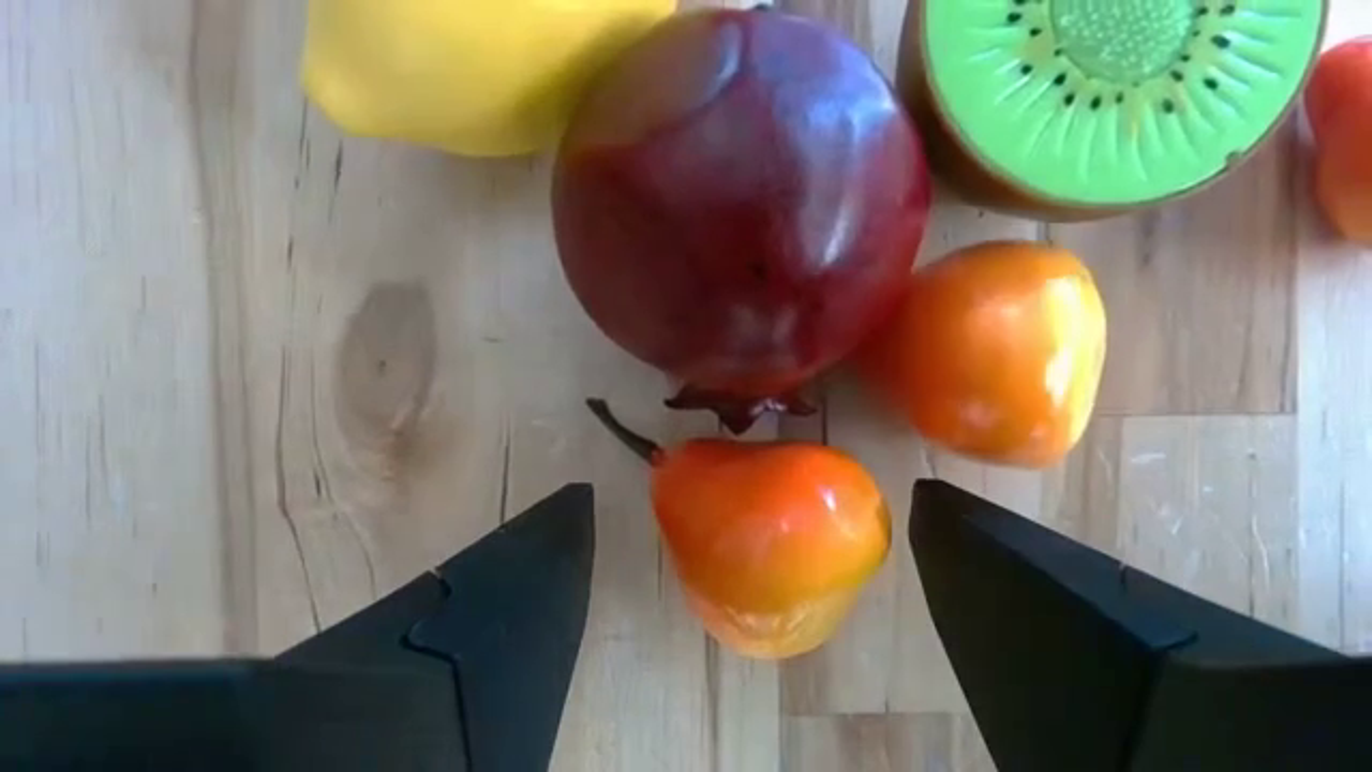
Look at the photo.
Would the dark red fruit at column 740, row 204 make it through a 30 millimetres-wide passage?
no

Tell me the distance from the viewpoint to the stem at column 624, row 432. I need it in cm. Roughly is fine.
The stem at column 624, row 432 sits about 12 centimetres away.

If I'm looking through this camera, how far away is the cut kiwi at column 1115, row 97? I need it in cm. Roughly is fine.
I'd estimate 8 centimetres.

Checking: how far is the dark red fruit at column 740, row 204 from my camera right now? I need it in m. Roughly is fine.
Depth: 0.07 metres.

